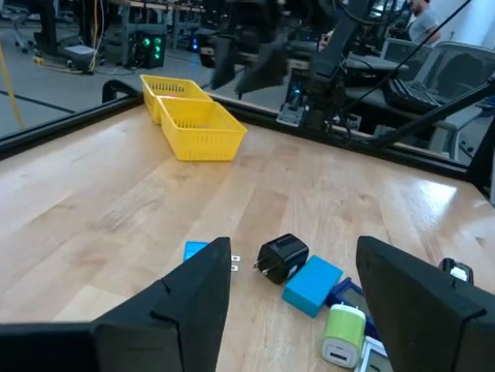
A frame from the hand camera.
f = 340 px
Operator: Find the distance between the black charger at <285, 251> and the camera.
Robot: roughly 31.5 centimetres
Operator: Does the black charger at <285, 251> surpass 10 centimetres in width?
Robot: nope
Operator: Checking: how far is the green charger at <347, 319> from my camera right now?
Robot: roughly 25.8 centimetres
